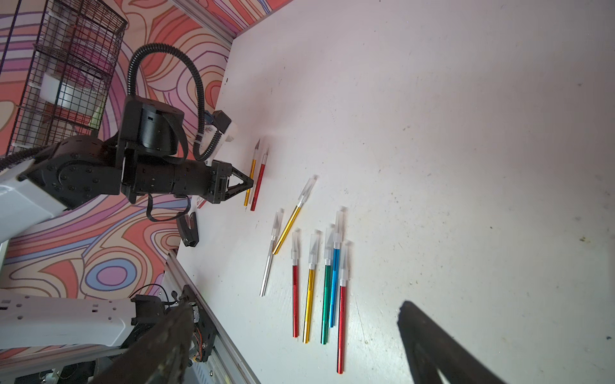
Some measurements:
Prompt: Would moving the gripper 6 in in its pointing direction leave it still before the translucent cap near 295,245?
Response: yes

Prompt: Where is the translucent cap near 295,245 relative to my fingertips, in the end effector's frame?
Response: 0.2 in left / 5.6 in down / 8.5 in forward

